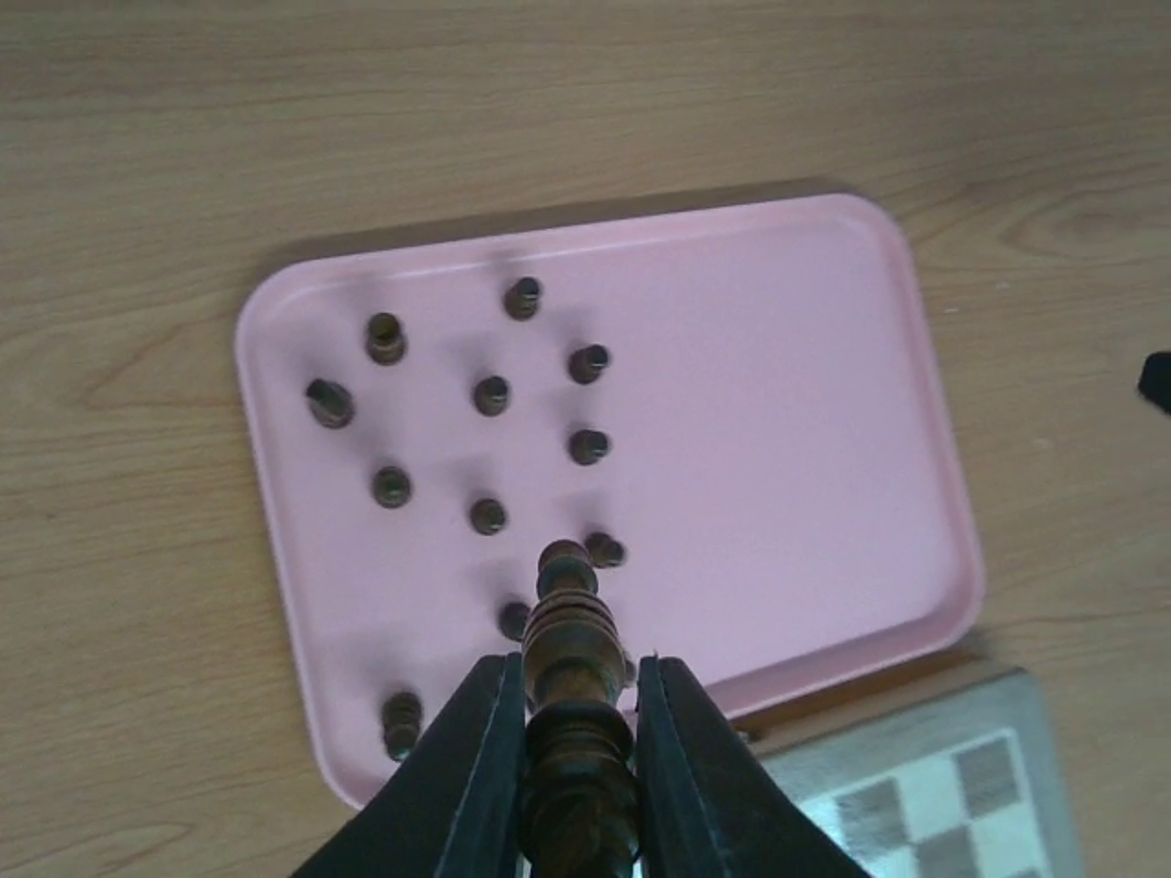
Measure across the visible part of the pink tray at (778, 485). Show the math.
Actual size ≈ 31.1 cm
Edges: (275, 546), (942, 389)
Size in the image = √((942 - 275)² + (546 - 389)²) = 685 px
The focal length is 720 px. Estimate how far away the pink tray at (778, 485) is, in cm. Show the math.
Depth = focal length × actual size / size in the image = 720 × 31.1 / 685 = 32.7 cm
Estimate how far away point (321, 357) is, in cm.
28.9
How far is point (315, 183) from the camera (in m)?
0.298
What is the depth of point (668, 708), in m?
0.074
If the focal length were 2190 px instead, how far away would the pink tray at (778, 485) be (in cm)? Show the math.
Depth = focal length × actual size / size in the image = 2190 × 31.1 / 685 = 99.4 cm
